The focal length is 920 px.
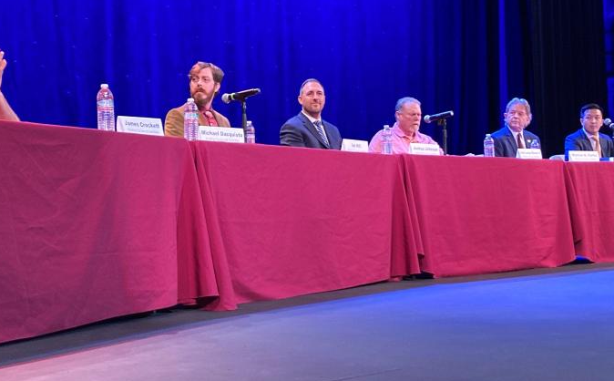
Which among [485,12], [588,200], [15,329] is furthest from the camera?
[485,12]

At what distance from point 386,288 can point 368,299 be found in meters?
0.42

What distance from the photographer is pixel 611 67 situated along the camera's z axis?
944 cm

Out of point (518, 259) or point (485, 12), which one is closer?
point (518, 259)

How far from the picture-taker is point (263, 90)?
7.12 meters

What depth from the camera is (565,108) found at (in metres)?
8.73

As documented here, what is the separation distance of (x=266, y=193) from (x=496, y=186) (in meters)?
1.52

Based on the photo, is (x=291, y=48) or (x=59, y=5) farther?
(x=291, y=48)

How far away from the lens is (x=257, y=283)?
331 centimetres

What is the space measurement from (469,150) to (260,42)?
100.0 inches

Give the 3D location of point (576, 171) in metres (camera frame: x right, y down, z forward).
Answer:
(1.39, -0.10, 4.87)

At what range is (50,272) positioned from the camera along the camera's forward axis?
2421mm

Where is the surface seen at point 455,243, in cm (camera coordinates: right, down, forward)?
(68, 24, 431)

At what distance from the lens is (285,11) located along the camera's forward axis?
7.29 meters

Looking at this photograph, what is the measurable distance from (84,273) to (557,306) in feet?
5.26

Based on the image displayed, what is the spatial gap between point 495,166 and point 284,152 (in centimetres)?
138

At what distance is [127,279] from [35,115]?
10.7 ft

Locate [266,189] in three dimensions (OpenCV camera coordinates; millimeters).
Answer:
(-149, -5, 3343)

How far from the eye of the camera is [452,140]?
28.0 feet

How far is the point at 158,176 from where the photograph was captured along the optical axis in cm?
287

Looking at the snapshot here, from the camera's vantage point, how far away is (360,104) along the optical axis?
7845 mm

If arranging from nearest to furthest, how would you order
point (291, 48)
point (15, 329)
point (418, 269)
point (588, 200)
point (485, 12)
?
point (15, 329), point (418, 269), point (588, 200), point (291, 48), point (485, 12)

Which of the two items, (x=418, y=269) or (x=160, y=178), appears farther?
(x=418, y=269)
